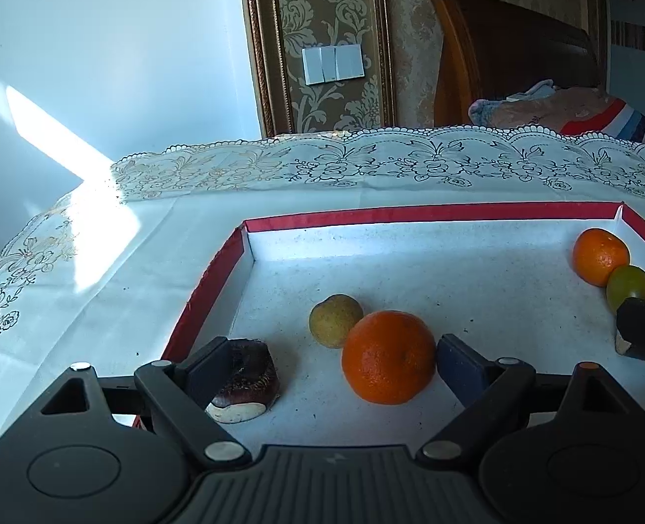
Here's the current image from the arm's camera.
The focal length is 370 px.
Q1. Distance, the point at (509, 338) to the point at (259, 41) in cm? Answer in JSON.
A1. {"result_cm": 74.7}

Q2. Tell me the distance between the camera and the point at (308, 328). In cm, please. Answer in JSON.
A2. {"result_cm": 21.5}

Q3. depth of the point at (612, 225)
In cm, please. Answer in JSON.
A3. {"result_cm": 23.9}

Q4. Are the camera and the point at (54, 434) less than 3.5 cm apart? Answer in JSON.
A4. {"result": false}

